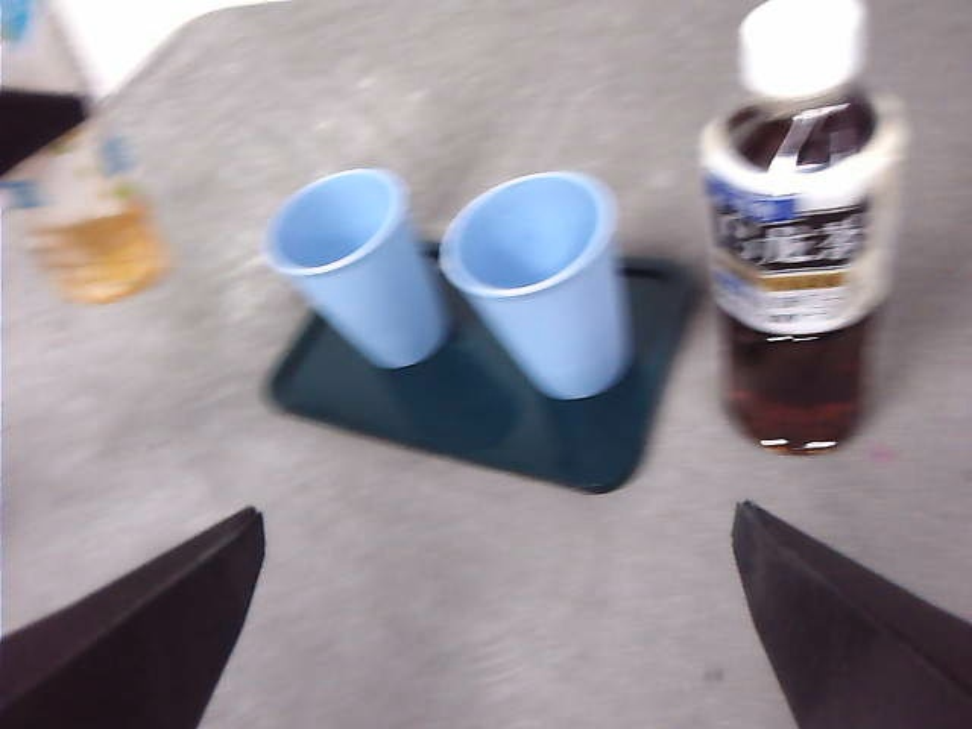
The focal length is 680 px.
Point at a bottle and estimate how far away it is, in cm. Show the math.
Position in the image: (801, 166)
Edges: (713, 214), (894, 234)
Size in pixels = √((894 - 713)² + (234 - 214)²) = 182 px
Actual size ≈ 6.2 cm
Distance = focal length × actual size / size in pixels = 680 × 6.2 / 182 = 23.2 cm
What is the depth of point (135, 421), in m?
0.504
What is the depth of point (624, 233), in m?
0.467
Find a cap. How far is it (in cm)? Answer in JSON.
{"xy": [801, 46], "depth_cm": 19.7}
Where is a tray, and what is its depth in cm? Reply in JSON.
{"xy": [463, 403], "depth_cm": 41.7}
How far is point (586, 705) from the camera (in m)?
0.302
